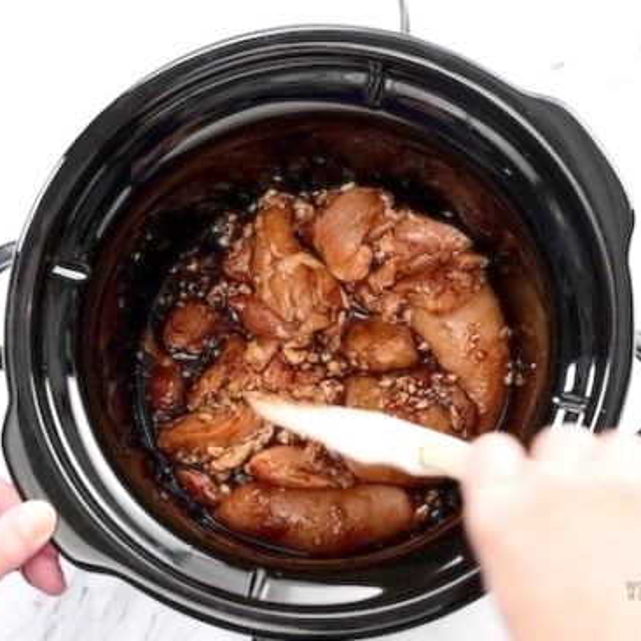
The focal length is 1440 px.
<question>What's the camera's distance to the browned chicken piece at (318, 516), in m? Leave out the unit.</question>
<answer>0.840</answer>
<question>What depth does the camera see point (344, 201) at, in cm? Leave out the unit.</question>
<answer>87.2</answer>
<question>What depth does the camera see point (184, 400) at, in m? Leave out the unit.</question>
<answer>0.886</answer>
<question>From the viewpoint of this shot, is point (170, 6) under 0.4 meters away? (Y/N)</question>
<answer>N</answer>
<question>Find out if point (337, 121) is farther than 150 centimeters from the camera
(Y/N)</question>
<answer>N</answer>
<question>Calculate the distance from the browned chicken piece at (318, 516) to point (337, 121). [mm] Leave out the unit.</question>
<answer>229</answer>
